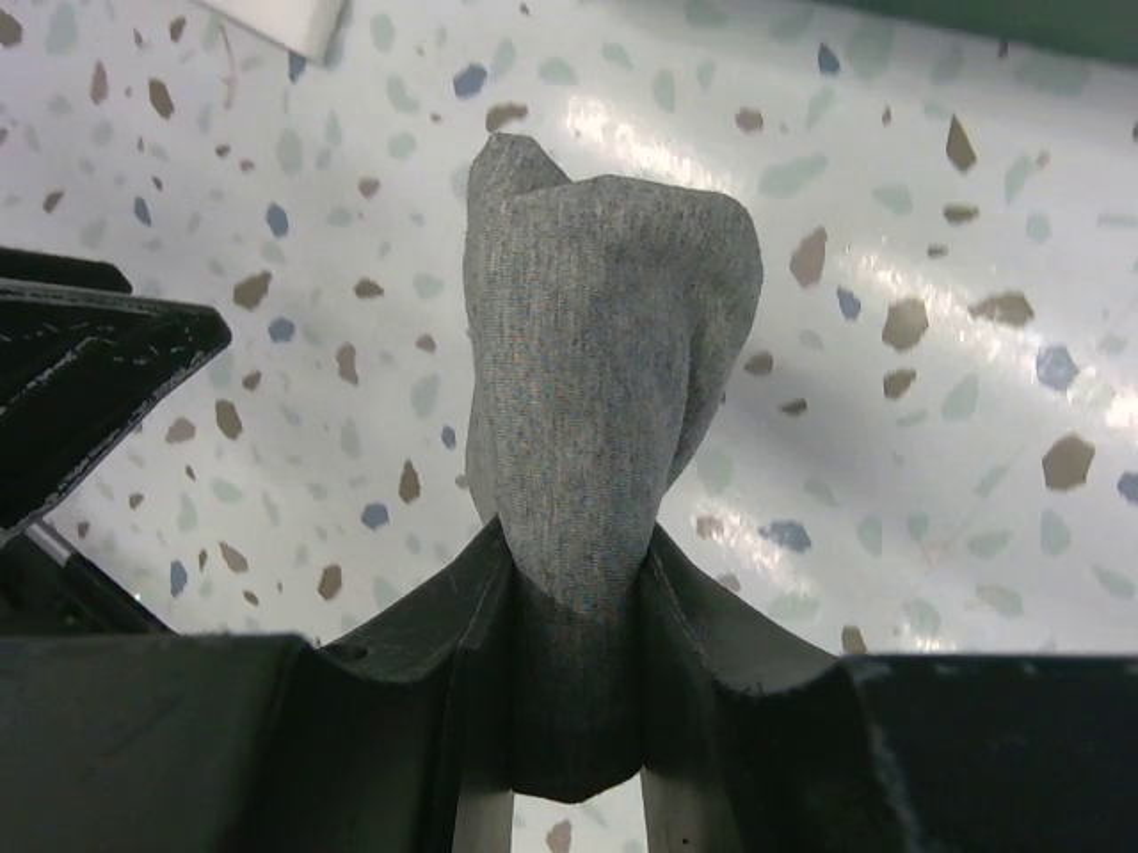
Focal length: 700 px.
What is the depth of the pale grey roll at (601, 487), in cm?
10.9
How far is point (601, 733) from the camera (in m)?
0.11
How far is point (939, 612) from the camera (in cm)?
25.3
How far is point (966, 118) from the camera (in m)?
0.23
